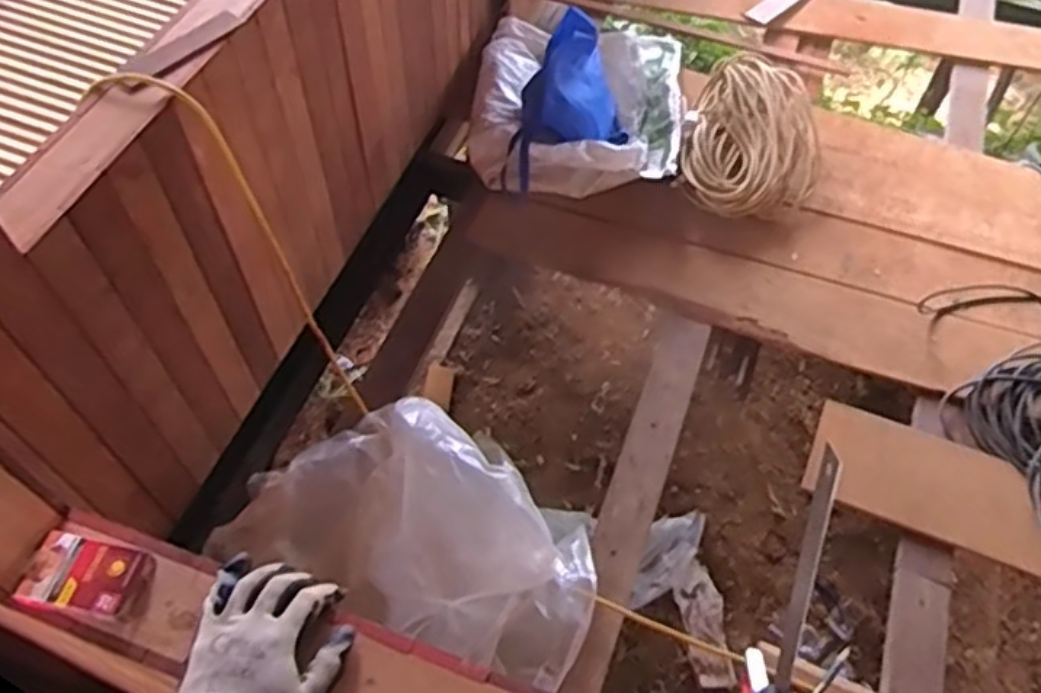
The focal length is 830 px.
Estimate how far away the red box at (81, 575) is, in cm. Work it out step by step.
Opposite edges: (29, 565), (142, 586)
Real size ~ 9.5 cm
Size in pixels = sqrt((142 - 29)**2 + (586 - 565)**2) = 115 px
Distance from the camera = focal length * real size / size in pixels = 830 * 9.5 / 115 = 68.6 cm
